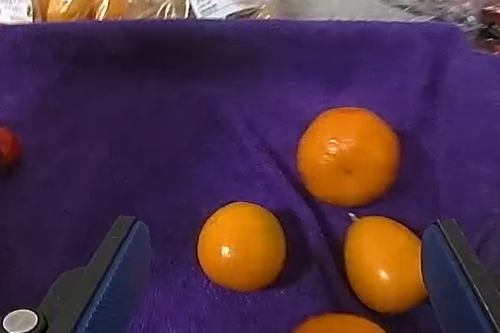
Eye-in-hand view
> Using clock directions with 12 straight ahead, is the purple towel at (164,123) nearer 3 o'clock or 9 o'clock for someone behind the camera facing the same way?
9 o'clock
> If arms enter from the left and right edges of the photo and the nearer arm always does the grasp, should the left arm take the purple towel at (164,123)?
yes
